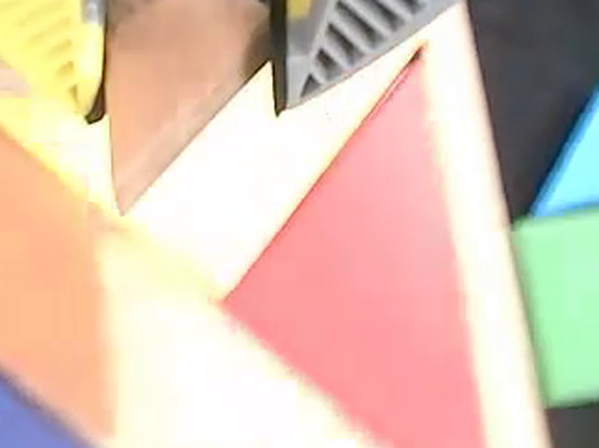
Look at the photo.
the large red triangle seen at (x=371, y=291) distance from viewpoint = 17.6 centimetres
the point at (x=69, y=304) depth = 17.1 centimetres
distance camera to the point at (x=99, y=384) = 16.8 centimetres
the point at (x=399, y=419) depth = 17.1 centimetres
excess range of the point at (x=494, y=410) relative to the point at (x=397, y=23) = 6.6 centimetres
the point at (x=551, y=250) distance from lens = 17.8 centimetres
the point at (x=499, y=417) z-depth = 17.2 centimetres
